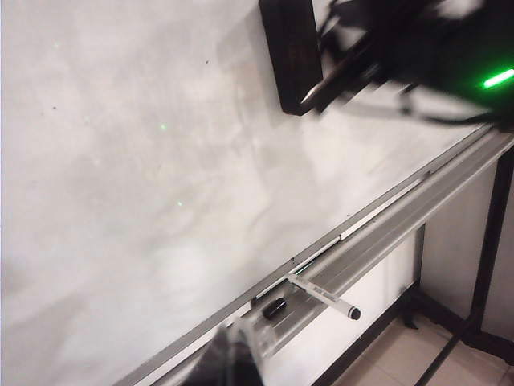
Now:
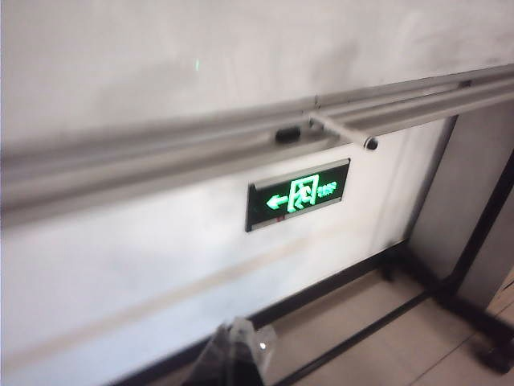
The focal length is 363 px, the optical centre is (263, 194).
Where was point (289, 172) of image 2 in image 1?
hidden
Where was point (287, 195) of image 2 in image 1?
hidden
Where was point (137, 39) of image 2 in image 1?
[112, 314]
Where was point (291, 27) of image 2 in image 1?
[252, 227]
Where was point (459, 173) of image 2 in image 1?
[449, 213]
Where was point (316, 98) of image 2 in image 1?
[292, 259]
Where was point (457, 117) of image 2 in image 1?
hidden
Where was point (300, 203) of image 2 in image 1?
hidden
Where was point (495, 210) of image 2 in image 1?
[493, 245]
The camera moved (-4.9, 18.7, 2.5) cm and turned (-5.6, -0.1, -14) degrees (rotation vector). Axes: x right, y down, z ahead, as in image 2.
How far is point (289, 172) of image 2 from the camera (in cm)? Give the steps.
In image 1: hidden, so can't triangulate
Estimated depth: about 103.9 cm
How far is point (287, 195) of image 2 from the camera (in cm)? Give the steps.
In image 1: hidden, so can't triangulate
Estimated depth: about 107.1 cm
